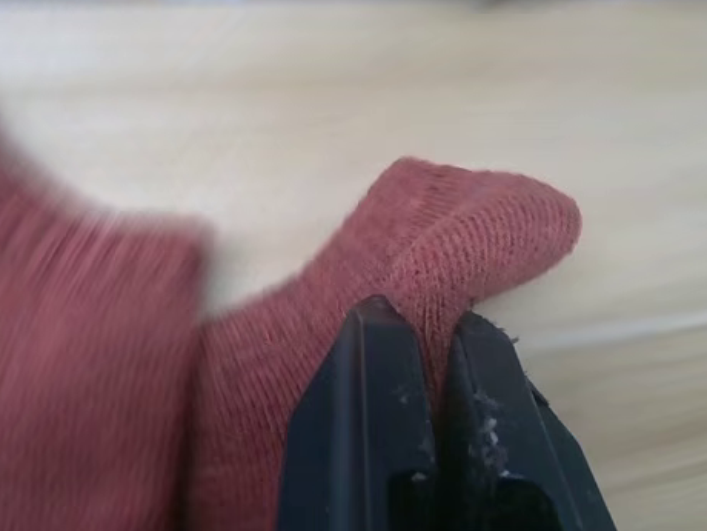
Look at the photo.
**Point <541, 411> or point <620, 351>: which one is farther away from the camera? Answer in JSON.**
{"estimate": "point <620, 351>"}

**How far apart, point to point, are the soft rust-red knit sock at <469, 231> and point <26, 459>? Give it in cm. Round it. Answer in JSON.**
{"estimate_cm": 7}

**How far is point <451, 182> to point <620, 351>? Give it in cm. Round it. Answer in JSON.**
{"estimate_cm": 5}

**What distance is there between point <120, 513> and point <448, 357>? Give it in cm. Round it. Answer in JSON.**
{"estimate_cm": 5}

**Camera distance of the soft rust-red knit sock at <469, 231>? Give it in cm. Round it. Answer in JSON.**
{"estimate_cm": 10}

